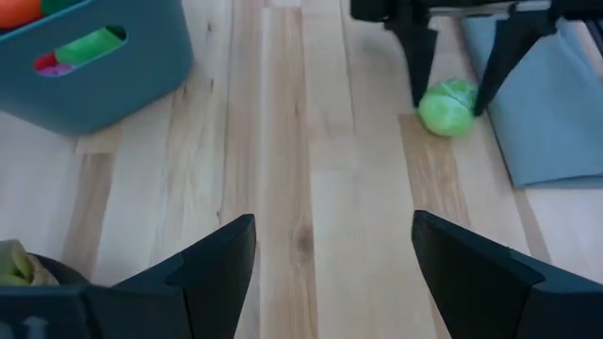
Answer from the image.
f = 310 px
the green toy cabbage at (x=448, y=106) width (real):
4.6 cm
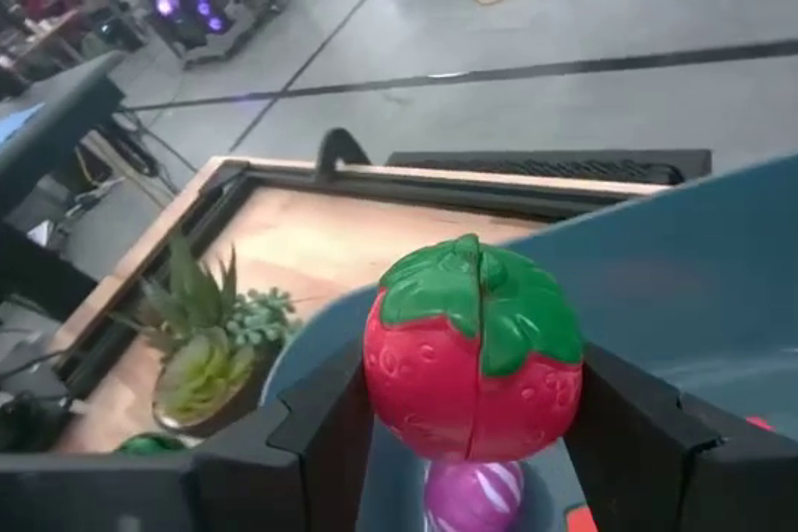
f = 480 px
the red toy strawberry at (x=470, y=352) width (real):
3.8 cm
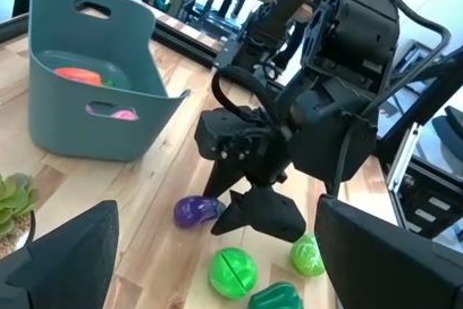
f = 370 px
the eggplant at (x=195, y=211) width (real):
3.3 cm
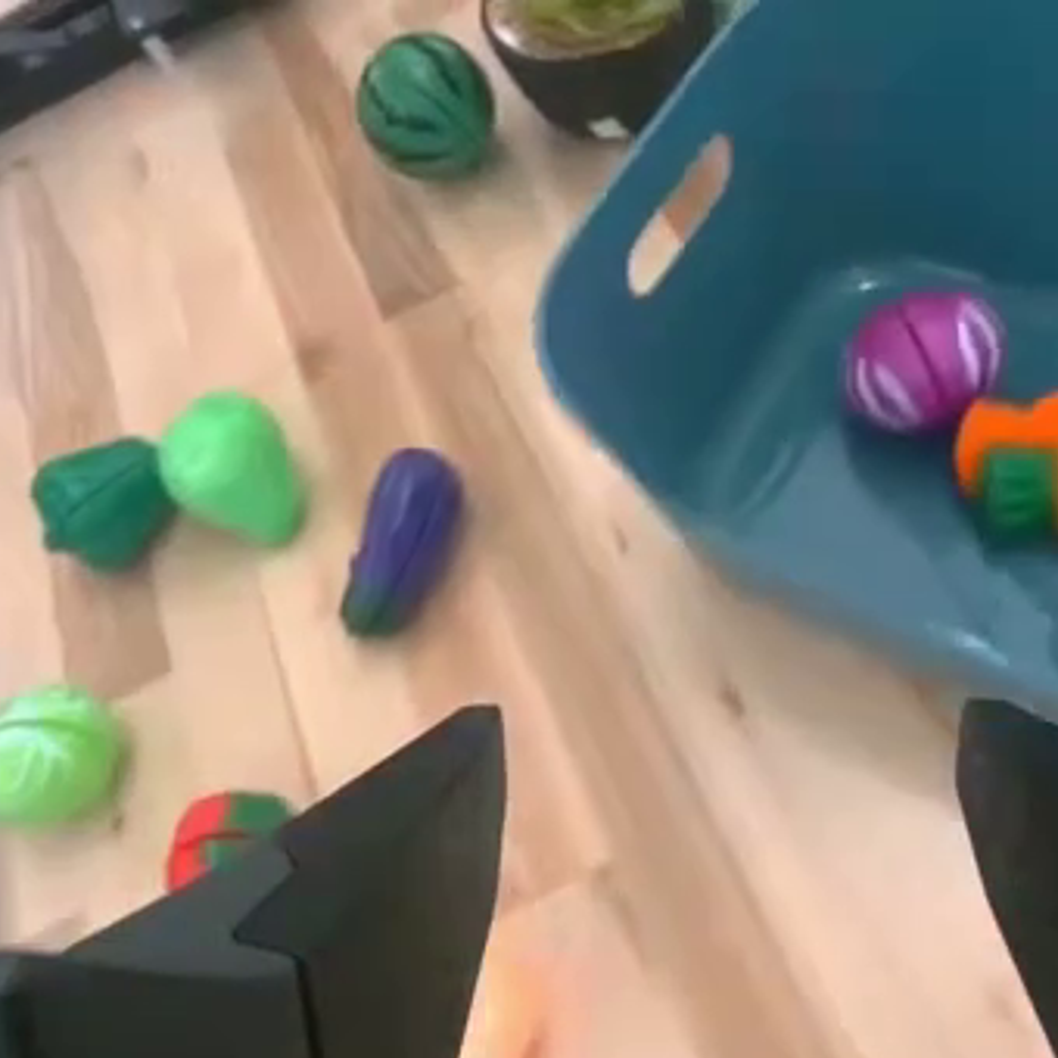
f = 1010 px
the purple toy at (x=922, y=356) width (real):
5.0 cm
